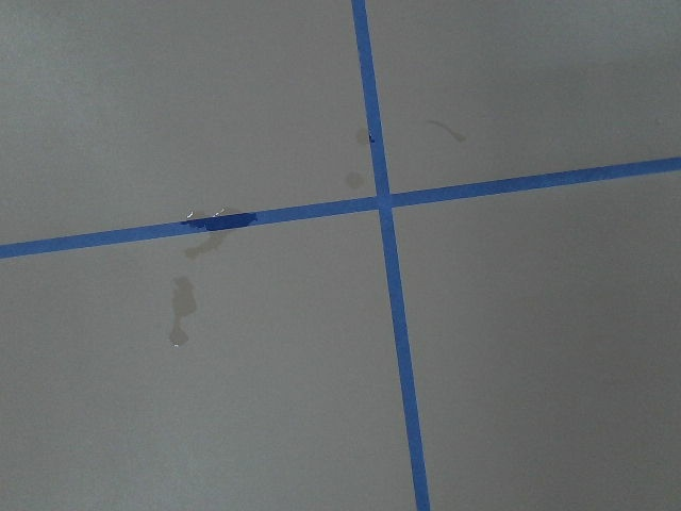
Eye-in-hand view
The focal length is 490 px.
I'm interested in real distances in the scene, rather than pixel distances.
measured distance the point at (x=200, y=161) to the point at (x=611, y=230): 30.9 centimetres
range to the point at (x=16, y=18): 37.8 centimetres
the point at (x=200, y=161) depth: 37.4 centimetres
